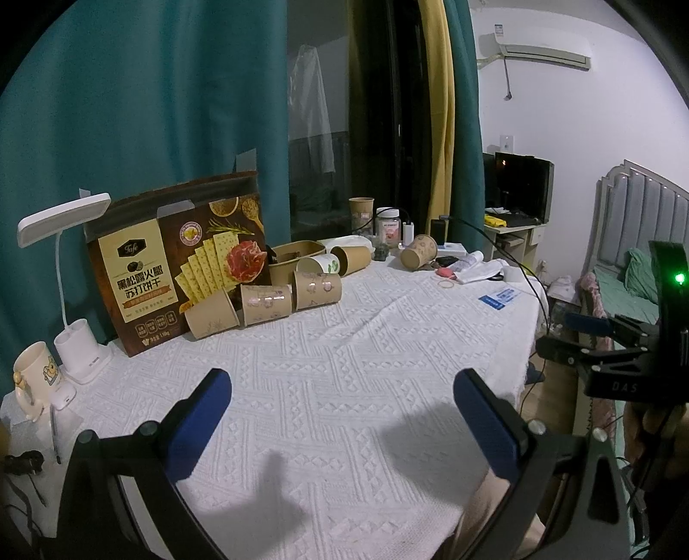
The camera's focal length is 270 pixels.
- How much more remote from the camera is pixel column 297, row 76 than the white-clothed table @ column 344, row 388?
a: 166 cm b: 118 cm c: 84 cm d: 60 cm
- c
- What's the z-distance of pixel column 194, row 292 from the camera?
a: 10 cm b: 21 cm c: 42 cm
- c
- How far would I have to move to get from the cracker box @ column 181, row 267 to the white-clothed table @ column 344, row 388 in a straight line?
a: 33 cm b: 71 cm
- a
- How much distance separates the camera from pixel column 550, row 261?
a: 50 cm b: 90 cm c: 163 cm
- c
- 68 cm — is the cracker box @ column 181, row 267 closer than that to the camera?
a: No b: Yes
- b
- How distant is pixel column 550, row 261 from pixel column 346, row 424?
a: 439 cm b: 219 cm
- b
